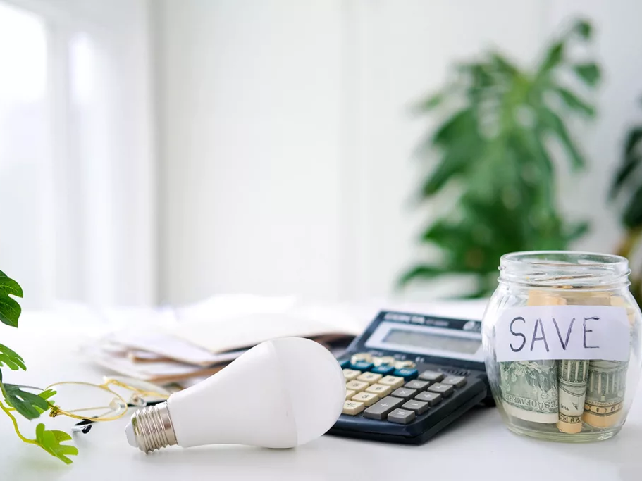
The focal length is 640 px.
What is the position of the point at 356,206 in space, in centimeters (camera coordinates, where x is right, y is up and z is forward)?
(13, 12, 232)

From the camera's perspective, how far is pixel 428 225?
2.22 metres

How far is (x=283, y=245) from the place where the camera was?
7.73 feet

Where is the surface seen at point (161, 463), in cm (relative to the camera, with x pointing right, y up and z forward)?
(-11, -15, 43)

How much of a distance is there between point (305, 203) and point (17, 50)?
1.11 metres

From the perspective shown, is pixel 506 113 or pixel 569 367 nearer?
pixel 569 367

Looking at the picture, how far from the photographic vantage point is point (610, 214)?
84.3 inches

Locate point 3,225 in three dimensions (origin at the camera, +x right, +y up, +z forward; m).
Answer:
(-0.73, 0.03, 1.45)

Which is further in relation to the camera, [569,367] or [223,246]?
[223,246]

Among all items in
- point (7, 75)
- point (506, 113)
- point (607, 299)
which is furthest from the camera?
point (506, 113)

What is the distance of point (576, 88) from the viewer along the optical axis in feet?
7.10

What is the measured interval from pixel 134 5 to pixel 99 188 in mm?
620

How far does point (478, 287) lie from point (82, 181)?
1.24 meters

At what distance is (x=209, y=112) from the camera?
2324 mm

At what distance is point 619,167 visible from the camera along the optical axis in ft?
6.74

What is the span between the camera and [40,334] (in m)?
0.81

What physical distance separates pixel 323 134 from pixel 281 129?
0.51ft

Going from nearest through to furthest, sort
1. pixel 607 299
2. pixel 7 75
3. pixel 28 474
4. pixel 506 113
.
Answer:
pixel 28 474 < pixel 607 299 < pixel 7 75 < pixel 506 113

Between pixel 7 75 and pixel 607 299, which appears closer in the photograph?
pixel 607 299

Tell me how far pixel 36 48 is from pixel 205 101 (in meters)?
0.78

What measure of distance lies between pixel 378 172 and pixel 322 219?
263mm

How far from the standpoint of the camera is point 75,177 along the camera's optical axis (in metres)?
1.82

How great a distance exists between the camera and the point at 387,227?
7.63 feet
